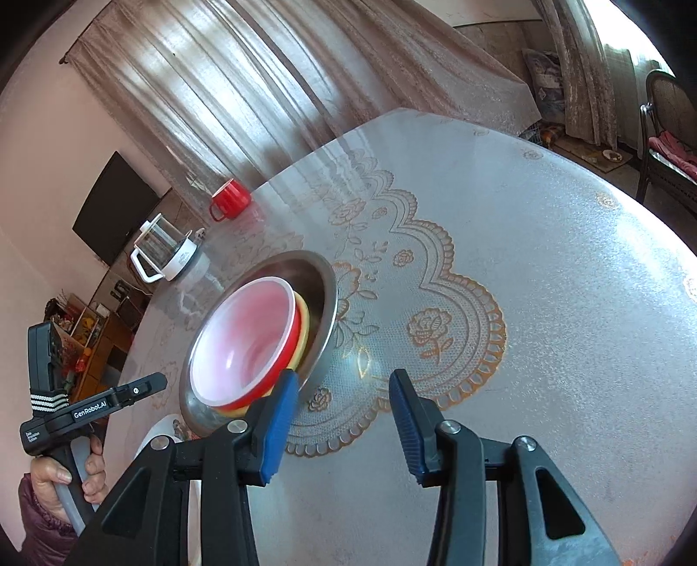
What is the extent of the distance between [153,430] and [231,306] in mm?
172

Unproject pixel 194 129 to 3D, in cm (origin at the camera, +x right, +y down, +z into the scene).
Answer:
(-98.7, -116.5, 129.4)

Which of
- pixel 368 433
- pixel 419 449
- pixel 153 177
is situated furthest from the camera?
pixel 153 177

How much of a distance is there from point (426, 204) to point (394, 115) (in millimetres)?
497

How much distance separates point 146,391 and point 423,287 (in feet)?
0.920

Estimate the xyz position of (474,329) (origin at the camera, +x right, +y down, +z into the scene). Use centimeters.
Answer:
(8.8, 1.7, 16.3)

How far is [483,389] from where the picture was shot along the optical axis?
13.7cm

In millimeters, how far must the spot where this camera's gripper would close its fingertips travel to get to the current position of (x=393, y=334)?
78

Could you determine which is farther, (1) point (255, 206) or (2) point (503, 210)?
(1) point (255, 206)

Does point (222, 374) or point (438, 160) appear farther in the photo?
point (438, 160)

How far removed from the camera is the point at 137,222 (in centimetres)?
168.3

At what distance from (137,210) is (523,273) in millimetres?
2441

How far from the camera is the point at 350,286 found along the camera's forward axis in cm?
25.3

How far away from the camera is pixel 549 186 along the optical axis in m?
0.192

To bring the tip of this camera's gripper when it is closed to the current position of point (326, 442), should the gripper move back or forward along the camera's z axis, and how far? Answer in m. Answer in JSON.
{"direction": "forward", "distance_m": 0.039}

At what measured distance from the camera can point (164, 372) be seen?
0.363 metres

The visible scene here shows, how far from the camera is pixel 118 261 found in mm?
1863

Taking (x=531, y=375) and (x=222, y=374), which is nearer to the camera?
(x=531, y=375)

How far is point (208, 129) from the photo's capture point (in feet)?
4.341

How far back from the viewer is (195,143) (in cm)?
137.5

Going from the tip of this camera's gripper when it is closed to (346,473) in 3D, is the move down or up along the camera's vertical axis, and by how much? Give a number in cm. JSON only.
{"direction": "down", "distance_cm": 7.2}

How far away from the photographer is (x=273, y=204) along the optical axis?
1.775 ft

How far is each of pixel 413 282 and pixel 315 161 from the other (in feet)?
1.724

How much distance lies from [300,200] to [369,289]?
12.04 inches

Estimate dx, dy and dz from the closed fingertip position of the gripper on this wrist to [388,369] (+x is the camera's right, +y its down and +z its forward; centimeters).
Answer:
(3.1, 0.9, 5.1)

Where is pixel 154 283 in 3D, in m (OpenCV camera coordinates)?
(-1.744, -0.190, 2.043)

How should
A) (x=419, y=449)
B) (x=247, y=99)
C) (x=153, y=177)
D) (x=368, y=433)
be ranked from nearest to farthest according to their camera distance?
(x=419, y=449) < (x=368, y=433) < (x=247, y=99) < (x=153, y=177)
